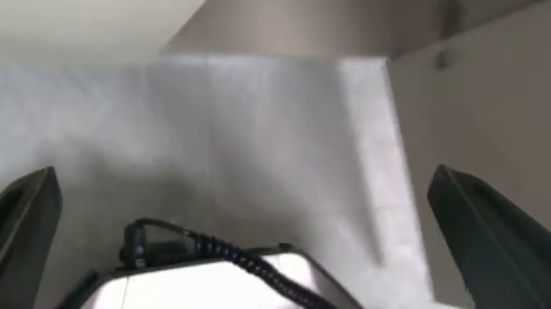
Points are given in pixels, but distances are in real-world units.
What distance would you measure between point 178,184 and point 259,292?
281mm

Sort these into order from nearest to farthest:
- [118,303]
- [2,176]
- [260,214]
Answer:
[118,303] → [2,176] → [260,214]

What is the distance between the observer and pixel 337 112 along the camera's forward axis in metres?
0.931

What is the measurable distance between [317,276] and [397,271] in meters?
0.438

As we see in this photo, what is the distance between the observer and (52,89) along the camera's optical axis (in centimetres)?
69.1

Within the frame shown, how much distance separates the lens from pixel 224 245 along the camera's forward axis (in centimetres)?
54.2

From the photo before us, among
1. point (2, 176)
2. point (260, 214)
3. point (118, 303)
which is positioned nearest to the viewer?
point (118, 303)

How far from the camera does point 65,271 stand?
0.683 meters

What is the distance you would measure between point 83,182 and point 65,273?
13.5 cm

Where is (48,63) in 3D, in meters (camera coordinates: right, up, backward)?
(-0.318, 0.128, -0.677)

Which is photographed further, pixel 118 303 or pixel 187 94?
pixel 187 94

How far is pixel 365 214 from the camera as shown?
37.65 inches

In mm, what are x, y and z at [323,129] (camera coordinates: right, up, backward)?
(82, 43, -916)

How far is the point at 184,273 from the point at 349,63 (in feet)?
1.848

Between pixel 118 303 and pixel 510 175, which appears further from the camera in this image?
pixel 510 175

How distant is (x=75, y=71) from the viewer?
2.325 ft

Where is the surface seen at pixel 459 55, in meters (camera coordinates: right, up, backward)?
(0.258, 0.138, -0.763)

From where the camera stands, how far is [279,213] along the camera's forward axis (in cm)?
86.7

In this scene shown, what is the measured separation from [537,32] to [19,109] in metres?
0.669

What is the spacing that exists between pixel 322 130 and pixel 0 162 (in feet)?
1.748

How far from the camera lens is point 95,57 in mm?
691

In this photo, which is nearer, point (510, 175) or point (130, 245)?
point (130, 245)

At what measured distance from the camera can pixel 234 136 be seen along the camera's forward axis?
83.1 centimetres
